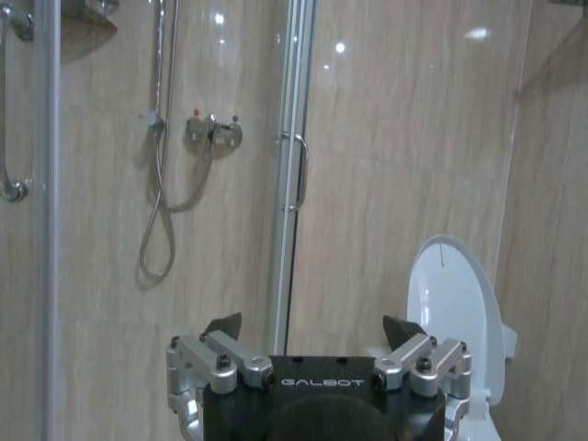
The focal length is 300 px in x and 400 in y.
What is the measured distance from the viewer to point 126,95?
1051 mm

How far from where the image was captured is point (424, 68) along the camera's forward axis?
1290 mm

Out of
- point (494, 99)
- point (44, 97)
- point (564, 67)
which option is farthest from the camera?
point (494, 99)

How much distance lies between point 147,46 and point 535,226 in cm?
162.9

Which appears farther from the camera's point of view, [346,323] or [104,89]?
[346,323]

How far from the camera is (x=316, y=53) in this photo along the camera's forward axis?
1.17m

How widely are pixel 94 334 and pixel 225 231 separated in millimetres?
537

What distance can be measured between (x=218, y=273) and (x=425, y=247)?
781 millimetres

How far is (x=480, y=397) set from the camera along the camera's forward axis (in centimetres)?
105.4

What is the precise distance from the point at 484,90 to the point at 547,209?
0.46m

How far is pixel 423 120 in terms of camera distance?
1.31 meters

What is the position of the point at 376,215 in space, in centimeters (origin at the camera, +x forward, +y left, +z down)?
(128.6, -32.7, -1.9)

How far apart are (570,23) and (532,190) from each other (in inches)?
19.89

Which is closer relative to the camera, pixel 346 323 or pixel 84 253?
pixel 84 253

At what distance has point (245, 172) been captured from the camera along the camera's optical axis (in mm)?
1157

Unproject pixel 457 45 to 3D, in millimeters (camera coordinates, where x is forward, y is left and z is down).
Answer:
(1312, -688, -577)

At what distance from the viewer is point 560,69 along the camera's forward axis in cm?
122.8

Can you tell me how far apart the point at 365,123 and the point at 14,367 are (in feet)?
4.53

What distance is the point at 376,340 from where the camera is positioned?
1303 millimetres

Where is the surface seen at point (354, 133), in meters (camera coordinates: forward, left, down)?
(1.246, -0.225, -0.273)

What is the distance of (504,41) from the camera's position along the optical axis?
1.36 m

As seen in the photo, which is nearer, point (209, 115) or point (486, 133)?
point (209, 115)

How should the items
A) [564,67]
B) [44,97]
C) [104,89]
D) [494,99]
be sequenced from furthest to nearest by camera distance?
[494,99] → [564,67] → [104,89] → [44,97]
